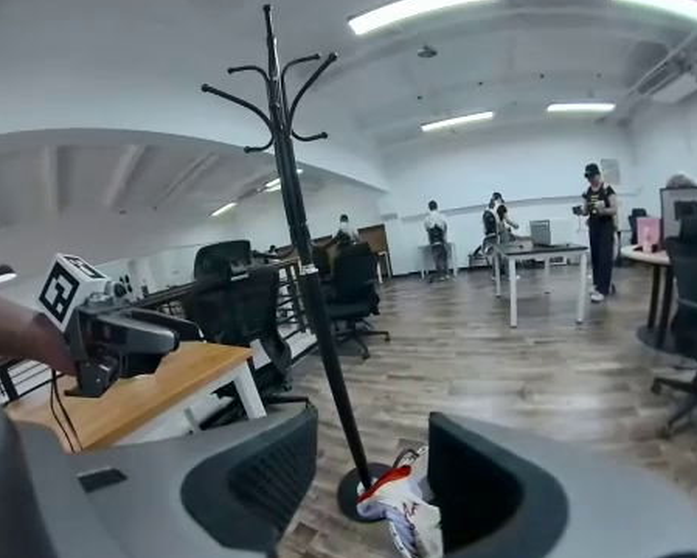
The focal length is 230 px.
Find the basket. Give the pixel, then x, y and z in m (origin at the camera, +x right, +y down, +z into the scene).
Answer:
(410, 513), at (0.142, 0.580, 0.404)

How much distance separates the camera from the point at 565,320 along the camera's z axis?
1744 mm

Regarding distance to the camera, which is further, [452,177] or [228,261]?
[452,177]

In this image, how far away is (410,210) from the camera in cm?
522.2

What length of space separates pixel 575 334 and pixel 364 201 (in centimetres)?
515.0

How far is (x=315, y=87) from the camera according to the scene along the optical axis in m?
2.996

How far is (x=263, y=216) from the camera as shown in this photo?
6.349m

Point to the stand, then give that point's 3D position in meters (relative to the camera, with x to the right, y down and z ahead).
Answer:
(308,268), at (-0.110, -0.030, 0.637)

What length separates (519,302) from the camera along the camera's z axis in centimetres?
252.0

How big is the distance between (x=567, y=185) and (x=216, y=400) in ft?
21.024

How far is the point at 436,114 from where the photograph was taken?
3818mm

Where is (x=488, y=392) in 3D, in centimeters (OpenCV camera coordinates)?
(87.4, 70.6, 121.6)

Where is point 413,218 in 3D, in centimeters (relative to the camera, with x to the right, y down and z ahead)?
(148.2, -141.6, 522.4)

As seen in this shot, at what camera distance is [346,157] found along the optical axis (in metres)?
3.720

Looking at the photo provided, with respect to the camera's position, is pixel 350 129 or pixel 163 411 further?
pixel 350 129

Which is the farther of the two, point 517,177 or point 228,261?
point 517,177

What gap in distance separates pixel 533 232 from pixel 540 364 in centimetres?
145.5

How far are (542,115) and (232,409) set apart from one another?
6506 millimetres

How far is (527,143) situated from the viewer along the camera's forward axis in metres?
3.672
